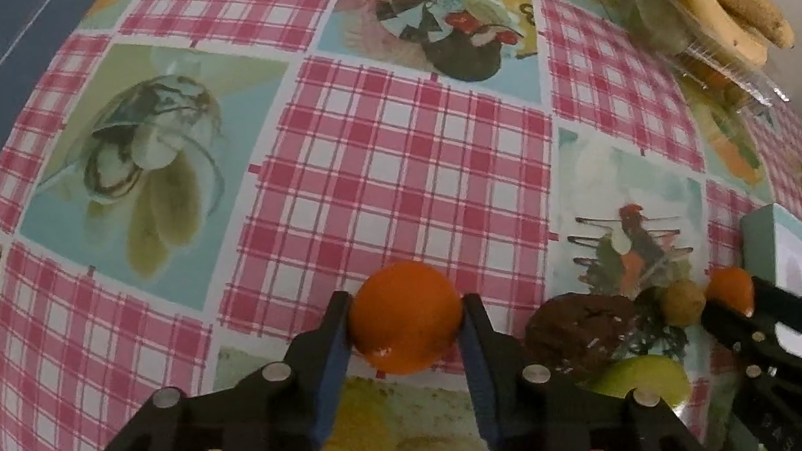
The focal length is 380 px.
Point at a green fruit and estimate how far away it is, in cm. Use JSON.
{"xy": [653, 372], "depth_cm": 10.4}
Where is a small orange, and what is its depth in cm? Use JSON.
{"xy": [406, 312], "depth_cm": 9.5}
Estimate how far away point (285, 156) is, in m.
0.144
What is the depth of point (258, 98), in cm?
15.1
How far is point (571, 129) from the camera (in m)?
0.173
